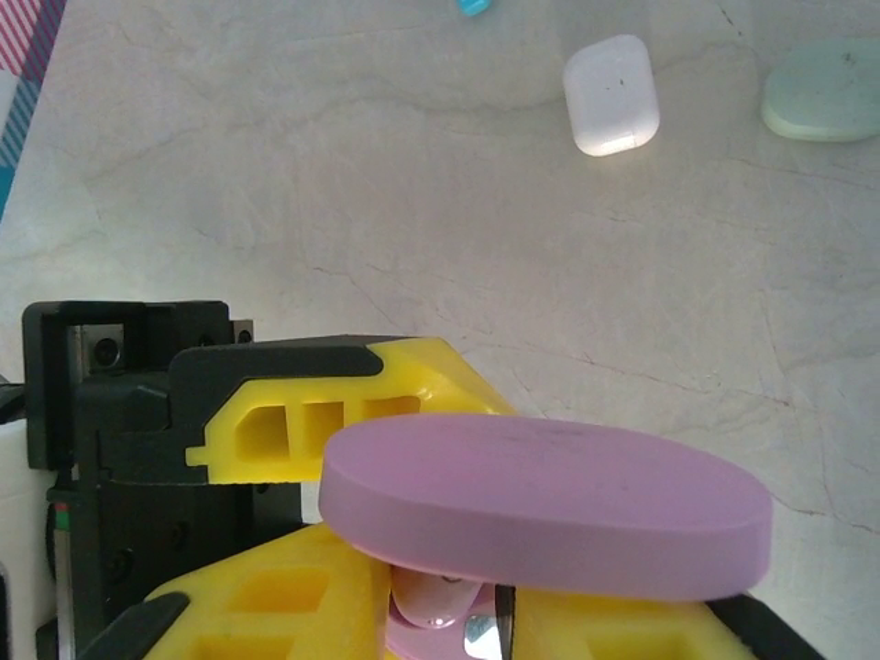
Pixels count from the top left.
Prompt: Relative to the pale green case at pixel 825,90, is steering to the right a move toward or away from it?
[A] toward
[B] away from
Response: [A] toward

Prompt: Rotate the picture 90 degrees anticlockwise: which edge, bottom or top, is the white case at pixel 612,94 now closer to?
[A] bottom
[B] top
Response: [B] top

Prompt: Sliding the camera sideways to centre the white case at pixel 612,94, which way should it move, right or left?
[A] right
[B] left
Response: [A] right

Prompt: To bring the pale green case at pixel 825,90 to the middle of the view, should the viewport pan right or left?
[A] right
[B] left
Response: [A] right

